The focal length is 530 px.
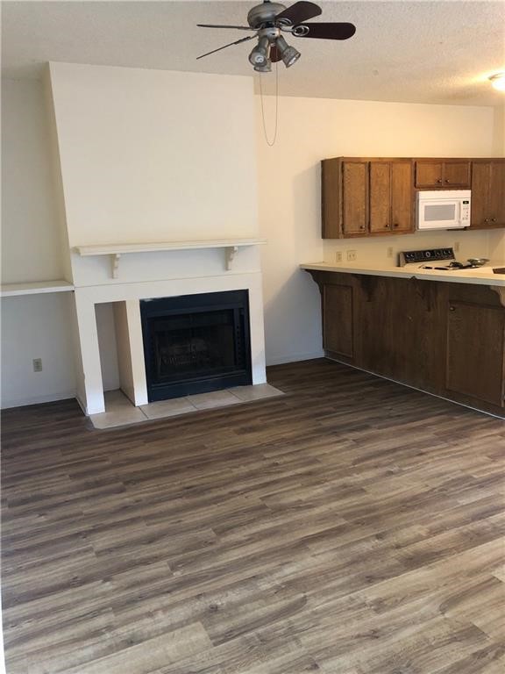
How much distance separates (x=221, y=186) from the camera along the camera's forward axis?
447 cm

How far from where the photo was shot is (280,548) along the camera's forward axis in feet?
7.84

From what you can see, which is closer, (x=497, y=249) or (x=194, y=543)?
(x=194, y=543)

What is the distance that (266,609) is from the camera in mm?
2016

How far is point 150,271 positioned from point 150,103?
1.29 m

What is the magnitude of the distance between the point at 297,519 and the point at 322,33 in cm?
245

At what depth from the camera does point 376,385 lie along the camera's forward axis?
184 inches

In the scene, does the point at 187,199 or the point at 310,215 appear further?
the point at 310,215

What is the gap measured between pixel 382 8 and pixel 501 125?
3907 millimetres

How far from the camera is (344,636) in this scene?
1.86 metres

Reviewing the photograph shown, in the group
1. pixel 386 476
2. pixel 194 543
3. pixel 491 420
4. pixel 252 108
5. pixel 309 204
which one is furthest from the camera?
pixel 309 204

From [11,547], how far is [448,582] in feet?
6.42

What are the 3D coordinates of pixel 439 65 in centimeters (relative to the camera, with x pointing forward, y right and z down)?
(416, 147, -212)

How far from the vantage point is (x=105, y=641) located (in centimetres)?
190

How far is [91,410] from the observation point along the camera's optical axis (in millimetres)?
4242

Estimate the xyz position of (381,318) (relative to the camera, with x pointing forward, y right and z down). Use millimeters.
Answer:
(4789, 1165, -170)

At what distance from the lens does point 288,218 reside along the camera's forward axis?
5320 millimetres

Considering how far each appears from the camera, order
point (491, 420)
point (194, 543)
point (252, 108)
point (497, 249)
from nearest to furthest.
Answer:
point (194, 543), point (491, 420), point (252, 108), point (497, 249)

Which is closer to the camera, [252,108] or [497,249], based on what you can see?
[252,108]

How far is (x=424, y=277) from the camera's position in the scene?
401cm

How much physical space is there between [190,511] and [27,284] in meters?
2.49

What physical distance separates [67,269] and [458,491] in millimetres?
3274

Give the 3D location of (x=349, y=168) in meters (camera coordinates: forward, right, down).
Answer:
(5.16, 0.94, -1.63)
